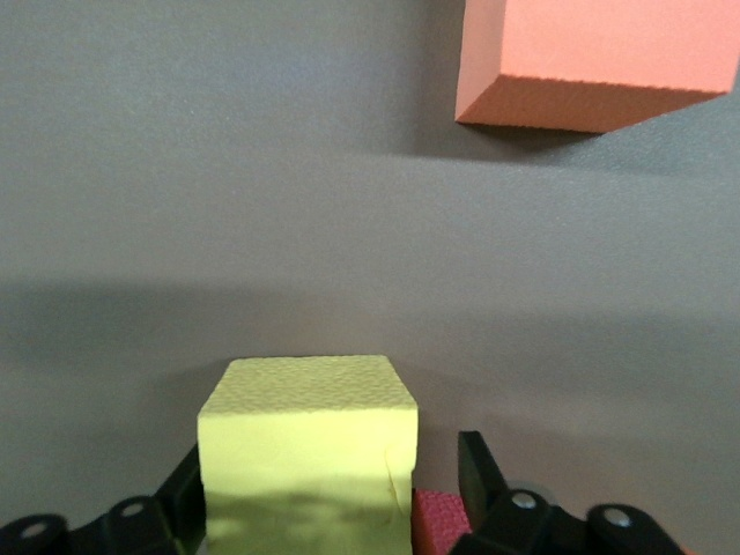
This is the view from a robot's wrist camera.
**Question:** What's the left/right, up/down, in/out move that gets the jaws onto the yellow block at (306,439)? [cm] Return JSON. Positive means right and up and forward.
**Answer:** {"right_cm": -0.7, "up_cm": 2.2, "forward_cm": -4.2}

**Question:** Side offset from my fingertips to the orange block at (599,66)? [cm] Return JSON. Positive means right.
**Answer:** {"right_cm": 6.7}

**Question:** how much up/down does the arm need to go, in the gripper's own frame, to face the orange block at (599,66) straight on
[cm] Return JSON. Positive means up.
**Answer:** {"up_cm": 11.9}

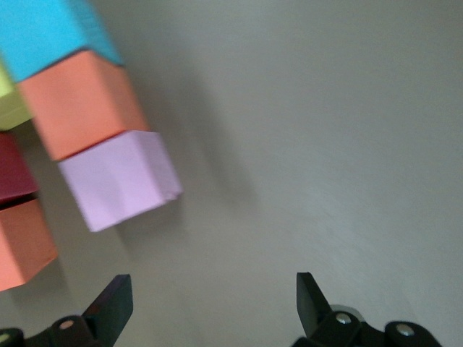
**Question:** What's the left/right, up/down, in/out move that gets the jaws onto the yellow block at (15,113)? [cm] Return JSON. Positive means right and up and forward.
**Answer:** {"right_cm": -17.9, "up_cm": 10.3, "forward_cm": 9.3}

**Question:** Side offset from my fingertips to the orange block at (82,101)? [cm] Return JSON. Count right as positive.
**Answer:** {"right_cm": -9.9}

**Question:** how much up/down does the arm need to go, in the gripper's own frame, to face the pink block at (121,178) straight on
[cm] Return JSON. Count up as positive.
**Answer:** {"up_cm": 5.1}

